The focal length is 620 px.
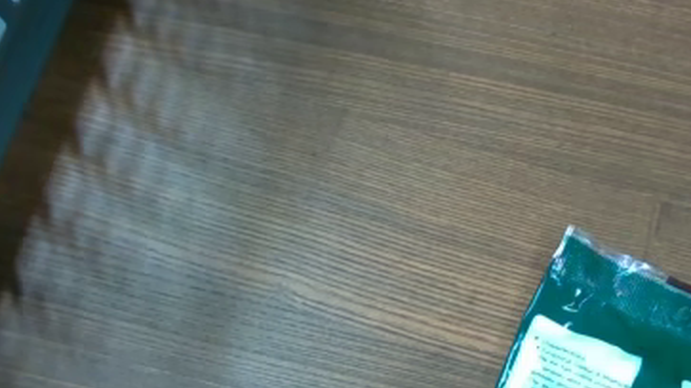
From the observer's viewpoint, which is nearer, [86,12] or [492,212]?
[492,212]

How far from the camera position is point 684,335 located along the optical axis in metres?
0.257

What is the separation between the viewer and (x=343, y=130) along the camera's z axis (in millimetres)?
318

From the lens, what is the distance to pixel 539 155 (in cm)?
30.1

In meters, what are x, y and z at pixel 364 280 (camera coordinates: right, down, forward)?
(0.010, 0.041, 0.294)

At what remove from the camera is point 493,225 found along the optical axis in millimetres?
293

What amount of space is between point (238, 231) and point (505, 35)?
6.68 inches

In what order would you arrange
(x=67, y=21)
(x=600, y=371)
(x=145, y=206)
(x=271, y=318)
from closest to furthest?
(x=600, y=371), (x=271, y=318), (x=145, y=206), (x=67, y=21)

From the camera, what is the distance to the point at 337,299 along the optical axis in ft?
0.960

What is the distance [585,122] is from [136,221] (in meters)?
0.227

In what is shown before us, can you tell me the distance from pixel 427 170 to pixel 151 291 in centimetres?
14.2

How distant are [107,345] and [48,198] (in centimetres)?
7.9

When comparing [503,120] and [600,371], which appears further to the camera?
[503,120]

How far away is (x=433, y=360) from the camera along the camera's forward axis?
0.278 m

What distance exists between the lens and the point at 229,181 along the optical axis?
317 millimetres

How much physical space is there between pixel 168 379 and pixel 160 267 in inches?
2.06

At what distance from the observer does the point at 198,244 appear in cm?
31.0

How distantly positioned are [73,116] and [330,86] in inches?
5.06

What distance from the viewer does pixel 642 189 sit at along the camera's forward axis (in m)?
0.289

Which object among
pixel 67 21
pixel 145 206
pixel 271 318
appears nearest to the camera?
pixel 271 318

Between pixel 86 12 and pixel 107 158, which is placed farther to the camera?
pixel 86 12

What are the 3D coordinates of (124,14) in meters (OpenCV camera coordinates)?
(-0.113, -0.093, 0.353)

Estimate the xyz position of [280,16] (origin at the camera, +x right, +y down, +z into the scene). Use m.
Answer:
(-0.032, -0.093, 0.342)
